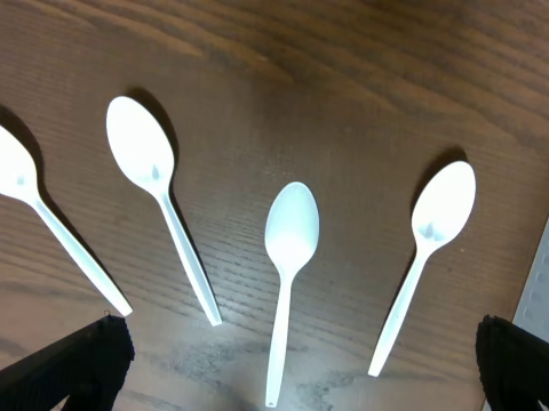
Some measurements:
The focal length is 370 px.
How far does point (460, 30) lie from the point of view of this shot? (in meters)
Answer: around 0.24 meters
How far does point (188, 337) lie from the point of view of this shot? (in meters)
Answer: around 0.28 meters
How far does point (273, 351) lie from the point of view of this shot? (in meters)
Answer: around 0.28 meters
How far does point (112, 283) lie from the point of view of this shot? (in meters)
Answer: around 0.27 meters
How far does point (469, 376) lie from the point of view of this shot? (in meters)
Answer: around 0.27 meters
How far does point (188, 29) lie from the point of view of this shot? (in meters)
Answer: around 0.25 meters
